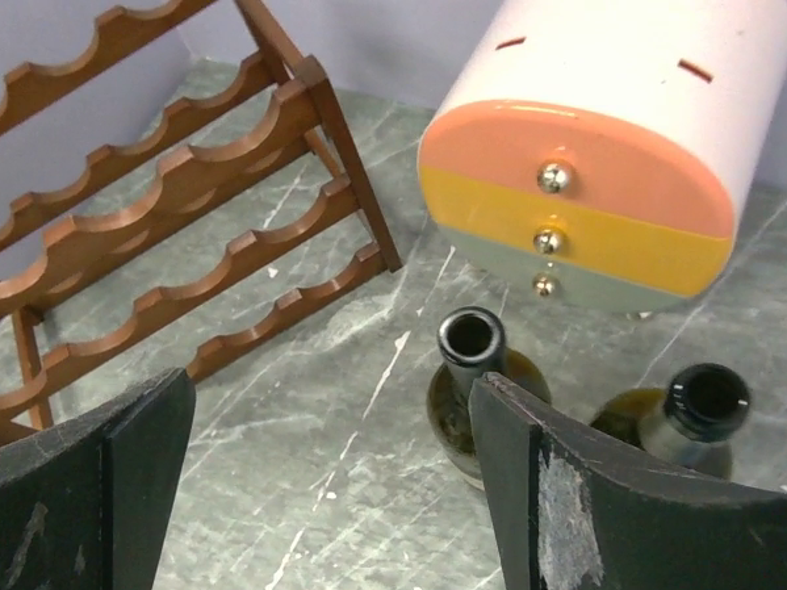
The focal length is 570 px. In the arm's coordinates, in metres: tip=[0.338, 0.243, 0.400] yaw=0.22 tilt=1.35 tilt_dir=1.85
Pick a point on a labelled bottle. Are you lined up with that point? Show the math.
Labelled bottle: at (677, 421)
Going straight down, the gripper lands at: (465, 537)
Gap right in the picture ≈ 0.109 m
Gap up in the picture ≈ 0.012 m
Picture right, in the arm's axes = (cos(yaw), sin(yaw)) = (cos(0.22), sin(0.22)) = (0.976, 0.218)
Picture up, in the arm's axes = (-sin(yaw), cos(yaw)) = (-0.218, 0.976)
Move = gap right × picture right + gap up × picture up = 0.109 × (0.976, 0.218) + 0.012 × (-0.218, 0.976) = (0.104, 0.035) m
New position = tip + move = (0.338, 0.243) + (0.104, 0.035) = (0.442, 0.278) m
Length of the move = √(0.104² + 0.035²) = 0.110 m
Lined up (within 0.02 m)? 0.110 ≥ 0.02, so no
